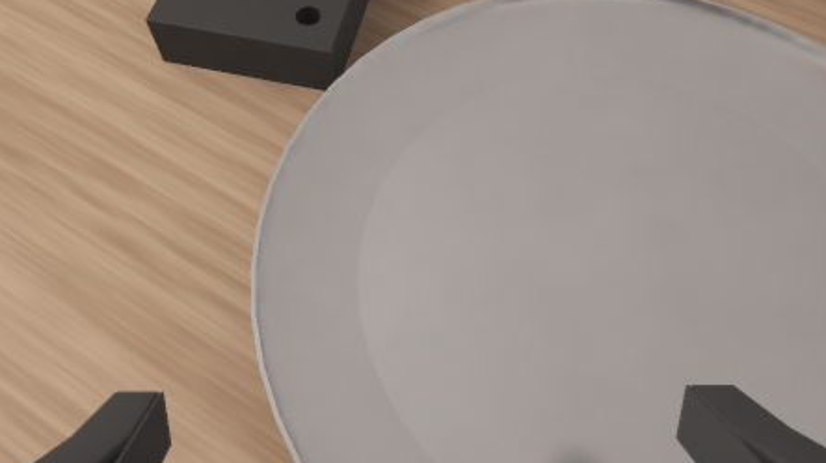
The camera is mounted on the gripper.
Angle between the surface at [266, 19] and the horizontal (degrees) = 0
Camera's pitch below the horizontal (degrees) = 60
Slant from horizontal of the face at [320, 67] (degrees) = 90
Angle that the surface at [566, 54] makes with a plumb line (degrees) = 74
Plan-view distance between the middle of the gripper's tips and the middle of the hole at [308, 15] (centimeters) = 15.7
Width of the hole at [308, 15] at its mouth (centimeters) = 1.0
